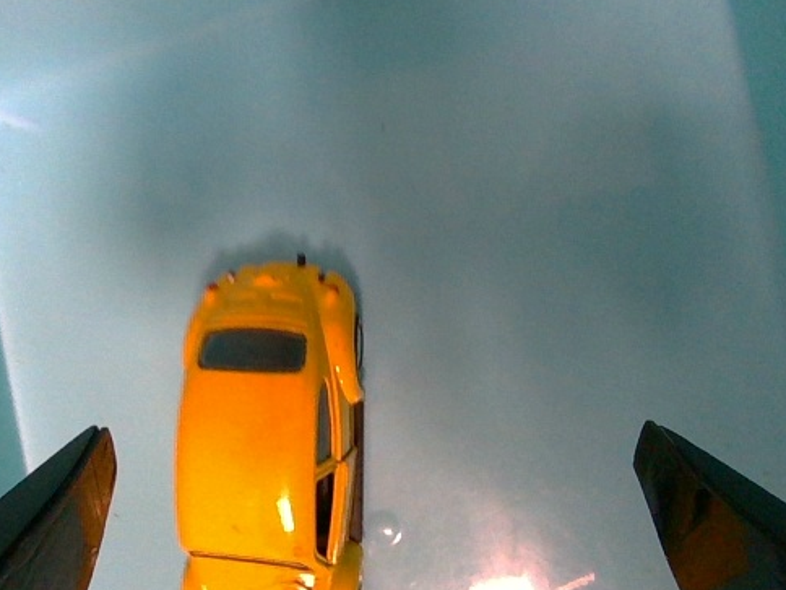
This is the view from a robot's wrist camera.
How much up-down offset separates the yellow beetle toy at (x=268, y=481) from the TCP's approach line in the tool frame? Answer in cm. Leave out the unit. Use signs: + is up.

-4

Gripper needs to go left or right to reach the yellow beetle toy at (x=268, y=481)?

left

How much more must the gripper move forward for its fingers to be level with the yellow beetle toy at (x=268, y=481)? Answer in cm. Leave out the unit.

3

